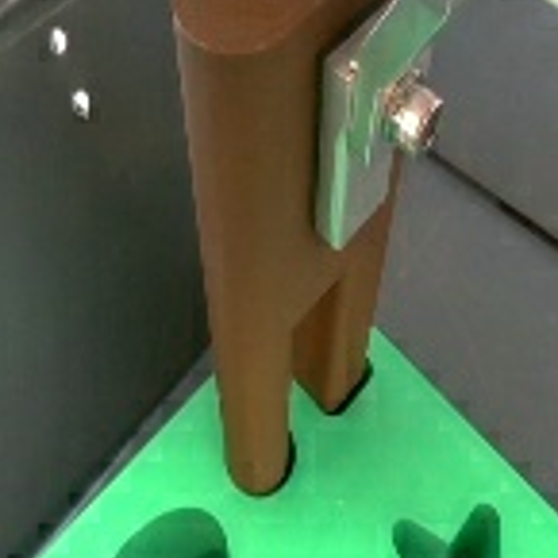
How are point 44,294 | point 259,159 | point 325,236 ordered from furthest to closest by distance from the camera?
point 44,294
point 325,236
point 259,159

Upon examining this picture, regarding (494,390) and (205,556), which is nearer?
(205,556)

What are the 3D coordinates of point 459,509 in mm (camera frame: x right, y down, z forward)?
(64, 62, 214)

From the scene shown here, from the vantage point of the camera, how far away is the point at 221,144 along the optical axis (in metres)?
0.12

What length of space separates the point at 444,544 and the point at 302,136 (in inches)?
5.46

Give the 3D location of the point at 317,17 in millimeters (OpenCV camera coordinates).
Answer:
(7, -35, 107)

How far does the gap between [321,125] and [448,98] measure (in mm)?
257

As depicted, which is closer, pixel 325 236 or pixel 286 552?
pixel 325 236

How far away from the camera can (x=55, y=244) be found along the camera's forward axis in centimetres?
23.4

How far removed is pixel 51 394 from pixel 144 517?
6.4cm

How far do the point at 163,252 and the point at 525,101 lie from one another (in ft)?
0.69

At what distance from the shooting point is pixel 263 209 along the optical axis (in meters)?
0.12

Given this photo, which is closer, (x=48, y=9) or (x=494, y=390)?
(x=48, y=9)

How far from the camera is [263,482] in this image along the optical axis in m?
0.21

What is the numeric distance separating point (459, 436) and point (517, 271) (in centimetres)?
12.5

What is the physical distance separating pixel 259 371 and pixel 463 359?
171 millimetres

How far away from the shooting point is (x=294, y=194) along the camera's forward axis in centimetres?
12.9

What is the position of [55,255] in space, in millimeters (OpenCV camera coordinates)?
(-88, -7, 236)

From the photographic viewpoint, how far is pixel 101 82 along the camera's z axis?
0.23 m

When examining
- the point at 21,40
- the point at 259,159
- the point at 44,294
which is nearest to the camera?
the point at 259,159

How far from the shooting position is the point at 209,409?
235 millimetres

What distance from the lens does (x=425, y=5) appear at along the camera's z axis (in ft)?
0.36

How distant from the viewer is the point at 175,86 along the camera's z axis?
0.834 ft
